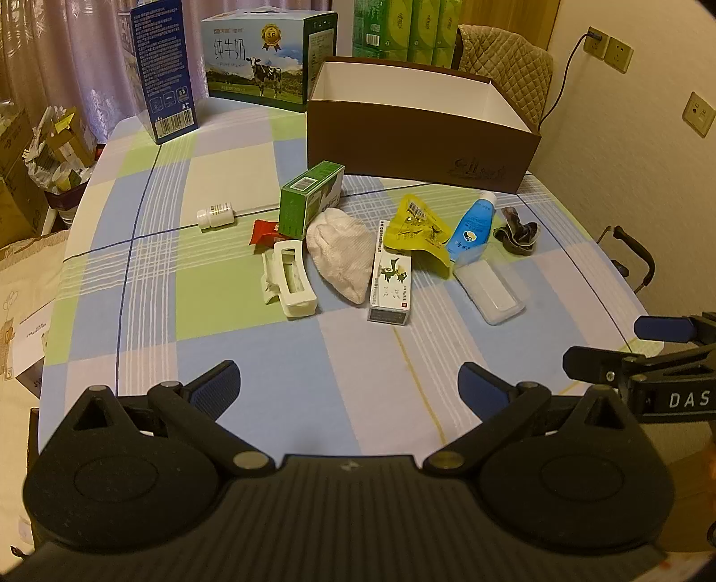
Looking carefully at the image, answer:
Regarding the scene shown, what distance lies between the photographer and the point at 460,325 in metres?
0.336

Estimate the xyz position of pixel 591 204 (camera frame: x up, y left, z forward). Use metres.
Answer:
(0.250, -0.758, 0.826)

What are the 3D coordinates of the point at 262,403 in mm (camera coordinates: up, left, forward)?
(-105, 77, 275)

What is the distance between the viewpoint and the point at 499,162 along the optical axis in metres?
0.442

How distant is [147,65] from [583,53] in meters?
1.123

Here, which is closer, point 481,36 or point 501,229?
point 501,229

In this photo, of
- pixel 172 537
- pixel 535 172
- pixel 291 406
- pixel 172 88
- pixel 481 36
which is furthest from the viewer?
pixel 535 172

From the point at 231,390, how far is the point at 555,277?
1.365 ft

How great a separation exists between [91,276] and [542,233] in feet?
2.083

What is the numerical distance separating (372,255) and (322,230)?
0.228ft

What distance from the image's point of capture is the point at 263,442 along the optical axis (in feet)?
0.833

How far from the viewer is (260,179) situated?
0.464 metres

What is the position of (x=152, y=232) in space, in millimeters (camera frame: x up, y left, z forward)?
(70, 266, 391)

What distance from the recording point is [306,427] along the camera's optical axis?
0.869 feet

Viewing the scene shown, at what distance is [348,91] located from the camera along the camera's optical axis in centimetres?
58.4

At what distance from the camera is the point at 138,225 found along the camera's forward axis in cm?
39.6

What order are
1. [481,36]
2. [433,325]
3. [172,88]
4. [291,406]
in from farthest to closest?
1. [481,36]
2. [172,88]
3. [433,325]
4. [291,406]

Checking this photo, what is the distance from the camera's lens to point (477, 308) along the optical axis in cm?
35.0

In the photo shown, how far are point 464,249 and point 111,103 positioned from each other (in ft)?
5.489

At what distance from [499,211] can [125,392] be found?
53.3cm

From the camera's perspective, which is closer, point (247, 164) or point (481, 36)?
point (247, 164)

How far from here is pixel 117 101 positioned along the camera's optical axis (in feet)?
3.669

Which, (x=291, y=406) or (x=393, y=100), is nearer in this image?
(x=291, y=406)
